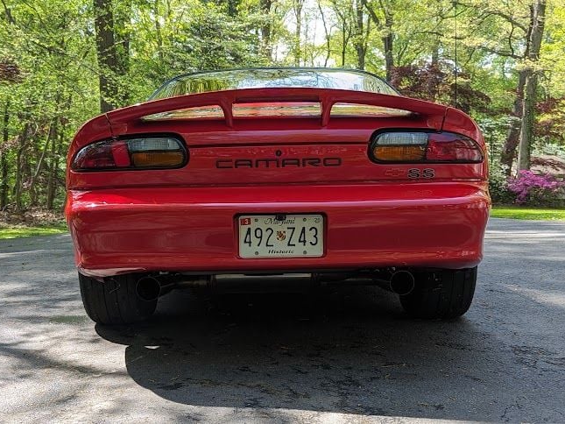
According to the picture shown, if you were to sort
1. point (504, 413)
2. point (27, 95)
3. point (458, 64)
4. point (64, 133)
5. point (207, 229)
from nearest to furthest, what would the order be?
point (504, 413) < point (207, 229) < point (27, 95) < point (64, 133) < point (458, 64)

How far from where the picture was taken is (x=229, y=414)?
1.92 metres

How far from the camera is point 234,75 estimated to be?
12.6 ft

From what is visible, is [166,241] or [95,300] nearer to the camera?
[166,241]

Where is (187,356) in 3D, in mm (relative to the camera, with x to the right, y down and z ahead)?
(-422, 647, 2540)

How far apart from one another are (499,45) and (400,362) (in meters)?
25.7

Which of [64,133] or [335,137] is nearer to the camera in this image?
[335,137]

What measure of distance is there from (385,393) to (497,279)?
8.84ft

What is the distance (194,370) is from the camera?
2.37m

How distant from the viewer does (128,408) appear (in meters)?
1.97

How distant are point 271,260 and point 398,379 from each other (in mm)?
688

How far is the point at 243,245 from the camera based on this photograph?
7.66 ft

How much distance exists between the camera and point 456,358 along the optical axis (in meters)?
2.51

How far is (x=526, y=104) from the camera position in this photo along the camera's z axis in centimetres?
2209

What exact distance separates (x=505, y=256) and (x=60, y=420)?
4963 millimetres

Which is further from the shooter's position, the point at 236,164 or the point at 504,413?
the point at 236,164

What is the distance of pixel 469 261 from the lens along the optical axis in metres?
2.48

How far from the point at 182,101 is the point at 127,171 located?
0.38 m

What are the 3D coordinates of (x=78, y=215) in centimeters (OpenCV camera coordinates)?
(-85, 1, 235)

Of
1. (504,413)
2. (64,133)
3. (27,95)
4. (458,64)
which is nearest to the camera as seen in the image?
(504,413)

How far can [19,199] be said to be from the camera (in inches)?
707

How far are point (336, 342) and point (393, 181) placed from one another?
0.84 metres

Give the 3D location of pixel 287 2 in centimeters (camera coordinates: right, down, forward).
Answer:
(28, -1128, 3070)
